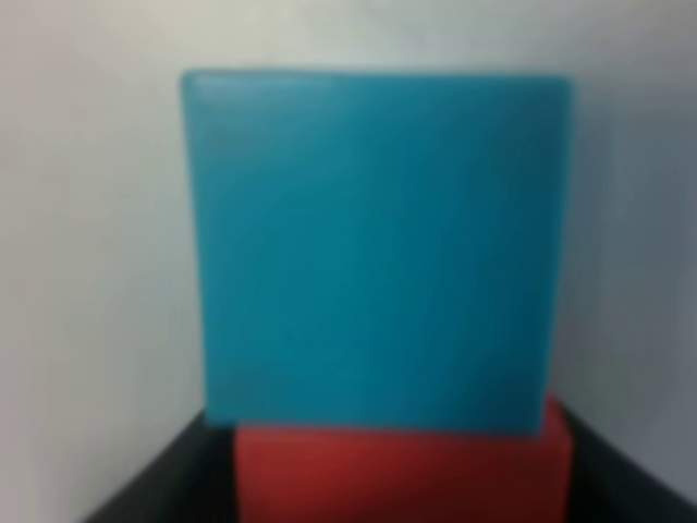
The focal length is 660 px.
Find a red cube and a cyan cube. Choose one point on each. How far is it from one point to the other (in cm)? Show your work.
Red cube: at (404, 475), depth ≈ 9.5 cm
Cyan cube: at (376, 251), depth ≈ 8.5 cm
Offset across the image ≈ 3.2 cm
Depth offset = 9.5 - 8.5 = 1.0 cm
Distance = √(offset across the image² + depth offset²) = √(3.2² + 1.0²) = 3.4 cm
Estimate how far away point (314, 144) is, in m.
0.08
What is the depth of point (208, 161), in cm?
8.2
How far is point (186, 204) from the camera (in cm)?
11.7
